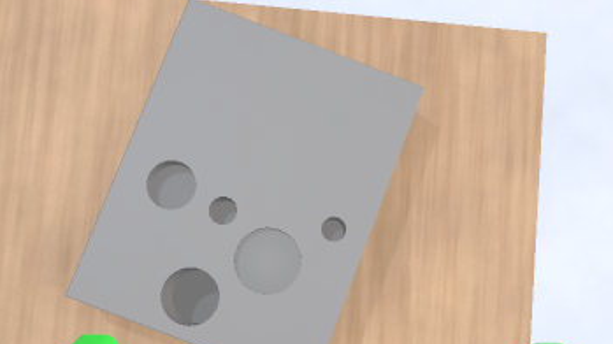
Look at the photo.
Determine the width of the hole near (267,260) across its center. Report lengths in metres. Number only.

0.03

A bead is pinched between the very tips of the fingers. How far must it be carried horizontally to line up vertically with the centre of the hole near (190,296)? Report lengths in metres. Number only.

0.05

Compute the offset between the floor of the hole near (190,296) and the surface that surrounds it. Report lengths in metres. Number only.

0.04

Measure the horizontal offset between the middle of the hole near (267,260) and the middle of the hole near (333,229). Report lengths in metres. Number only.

0.03

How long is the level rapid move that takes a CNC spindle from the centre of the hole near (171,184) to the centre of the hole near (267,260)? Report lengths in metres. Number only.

0.05

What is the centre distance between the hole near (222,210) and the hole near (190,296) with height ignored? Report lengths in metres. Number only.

0.04

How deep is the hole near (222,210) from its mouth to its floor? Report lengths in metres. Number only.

0.02

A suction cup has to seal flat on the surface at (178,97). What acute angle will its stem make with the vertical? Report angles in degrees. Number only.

0

